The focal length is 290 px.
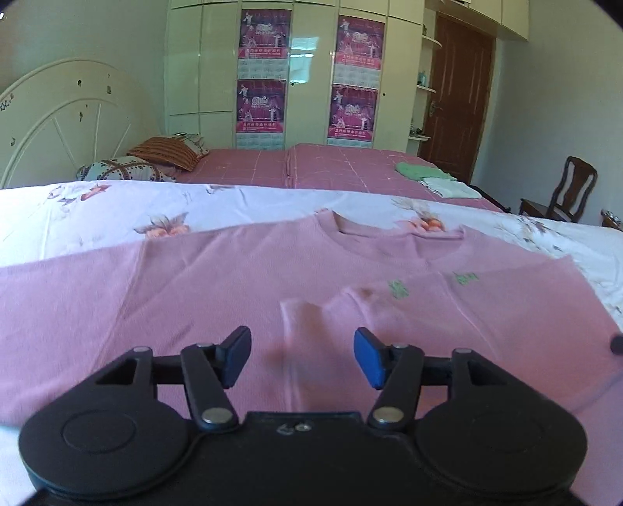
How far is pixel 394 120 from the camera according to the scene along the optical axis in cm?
219.6

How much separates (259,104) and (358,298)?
227.2 centimetres

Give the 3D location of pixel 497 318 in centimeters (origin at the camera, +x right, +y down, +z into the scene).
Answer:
(15.4, 4.2, 19.7)

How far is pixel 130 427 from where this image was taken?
51 mm

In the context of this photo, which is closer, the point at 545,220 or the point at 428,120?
the point at 545,220

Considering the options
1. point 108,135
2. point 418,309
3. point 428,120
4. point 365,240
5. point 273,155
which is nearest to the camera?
point 418,309

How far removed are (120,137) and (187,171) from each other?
47.6cm

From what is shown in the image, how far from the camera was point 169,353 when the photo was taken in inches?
6.12

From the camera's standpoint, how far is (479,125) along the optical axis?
2.653 metres

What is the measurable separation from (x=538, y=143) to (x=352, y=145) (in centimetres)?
192.2

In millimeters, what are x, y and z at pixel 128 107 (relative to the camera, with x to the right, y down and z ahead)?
(-1027, -925, 1282)

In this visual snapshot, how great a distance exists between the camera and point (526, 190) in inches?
89.90

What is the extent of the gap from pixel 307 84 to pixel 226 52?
27.35 inches

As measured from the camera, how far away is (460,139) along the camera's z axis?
9.014 ft

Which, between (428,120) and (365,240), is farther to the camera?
(428,120)

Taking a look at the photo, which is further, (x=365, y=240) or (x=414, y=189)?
(x=414, y=189)

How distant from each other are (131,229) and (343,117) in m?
2.266

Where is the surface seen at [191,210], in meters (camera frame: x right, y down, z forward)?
(-0.130, -0.064, 0.313)

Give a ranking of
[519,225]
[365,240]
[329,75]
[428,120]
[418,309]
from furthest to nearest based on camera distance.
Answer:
[428,120], [329,75], [519,225], [365,240], [418,309]

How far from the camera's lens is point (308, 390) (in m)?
0.145

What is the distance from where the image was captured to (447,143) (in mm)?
2765

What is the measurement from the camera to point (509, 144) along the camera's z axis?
2411 millimetres

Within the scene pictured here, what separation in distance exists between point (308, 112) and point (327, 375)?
2.335 metres
